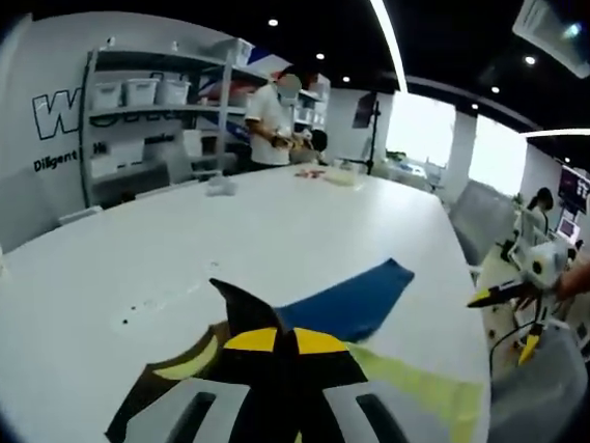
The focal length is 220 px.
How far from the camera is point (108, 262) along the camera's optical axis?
0.36 meters

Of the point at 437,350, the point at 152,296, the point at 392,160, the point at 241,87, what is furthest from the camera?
the point at 392,160

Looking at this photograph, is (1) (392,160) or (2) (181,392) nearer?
(2) (181,392)

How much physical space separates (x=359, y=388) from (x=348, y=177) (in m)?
1.47

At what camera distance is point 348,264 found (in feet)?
1.66

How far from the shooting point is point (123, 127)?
167.1cm

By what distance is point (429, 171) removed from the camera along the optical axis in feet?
15.19

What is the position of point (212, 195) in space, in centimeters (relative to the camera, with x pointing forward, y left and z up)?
(85.6, 33.9, 10.8)

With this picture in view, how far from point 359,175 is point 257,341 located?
1756 mm

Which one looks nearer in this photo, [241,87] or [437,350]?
[437,350]

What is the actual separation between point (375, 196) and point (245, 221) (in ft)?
2.57

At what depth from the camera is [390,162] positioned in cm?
337.0

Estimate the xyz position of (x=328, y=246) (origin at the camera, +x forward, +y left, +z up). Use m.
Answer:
(0.577, -0.088, -0.065)

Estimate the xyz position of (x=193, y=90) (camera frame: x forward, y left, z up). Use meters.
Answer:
(2.284, 1.306, 1.717)

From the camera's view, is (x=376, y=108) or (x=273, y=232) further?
(x=376, y=108)

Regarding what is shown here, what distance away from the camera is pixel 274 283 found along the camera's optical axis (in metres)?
0.41

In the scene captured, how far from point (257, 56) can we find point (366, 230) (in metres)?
3.85

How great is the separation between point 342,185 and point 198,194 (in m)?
0.82

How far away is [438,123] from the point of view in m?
4.23

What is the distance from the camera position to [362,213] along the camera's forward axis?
2.826 ft

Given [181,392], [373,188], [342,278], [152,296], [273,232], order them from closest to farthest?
[181,392] → [152,296] → [342,278] → [273,232] → [373,188]

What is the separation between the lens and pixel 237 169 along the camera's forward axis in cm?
260.5

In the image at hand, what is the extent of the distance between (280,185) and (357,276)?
757mm
